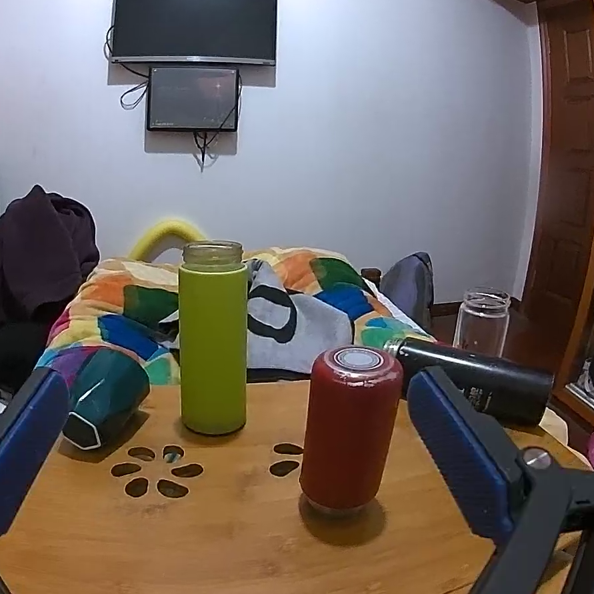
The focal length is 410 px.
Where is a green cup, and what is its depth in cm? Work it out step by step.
Position in the image: (213, 339)
Edge pixels: (178, 338), (246, 339)
Span in the image = √((246 − 178)² + (339 − 338)²) = 68 px
Actual span ≈ 6.2 cm
Depth = focal length × actual span ÷ span in the image = 410 × 6.2 ÷ 68 = 37.4 cm
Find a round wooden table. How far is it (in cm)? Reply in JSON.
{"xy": [240, 551], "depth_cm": 22.5}
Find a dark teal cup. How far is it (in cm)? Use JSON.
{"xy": [105, 405], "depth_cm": 32.5}
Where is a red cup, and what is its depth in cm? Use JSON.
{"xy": [350, 429], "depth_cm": 23.0}
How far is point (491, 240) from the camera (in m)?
2.159
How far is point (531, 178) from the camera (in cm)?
208.6
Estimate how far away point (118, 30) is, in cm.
157.7
